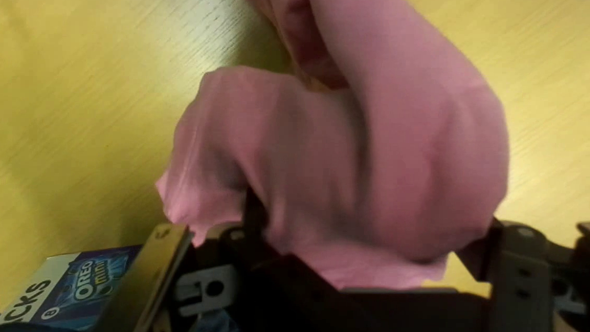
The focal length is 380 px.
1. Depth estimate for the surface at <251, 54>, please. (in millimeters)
364 millimeters.
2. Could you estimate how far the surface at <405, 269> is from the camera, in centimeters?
14.9 centimeters.
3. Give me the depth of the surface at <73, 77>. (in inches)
14.0 inches.
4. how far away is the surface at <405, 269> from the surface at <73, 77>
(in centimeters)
34.7 centimeters.
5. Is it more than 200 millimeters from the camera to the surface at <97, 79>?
Yep.
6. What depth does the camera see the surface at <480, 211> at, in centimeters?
13.5 centimeters.
